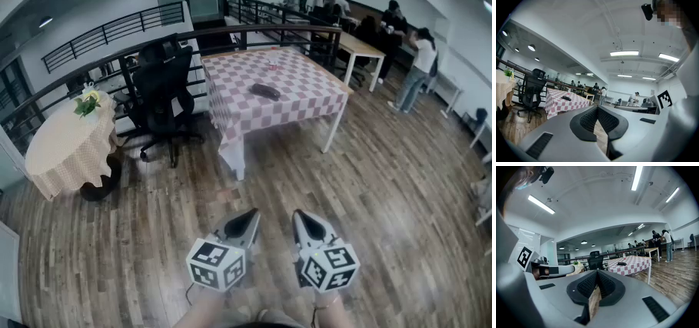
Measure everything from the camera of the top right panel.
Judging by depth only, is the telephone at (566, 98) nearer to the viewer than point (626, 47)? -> Yes
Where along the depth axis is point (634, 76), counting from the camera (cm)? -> About 418 cm
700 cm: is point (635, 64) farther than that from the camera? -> No
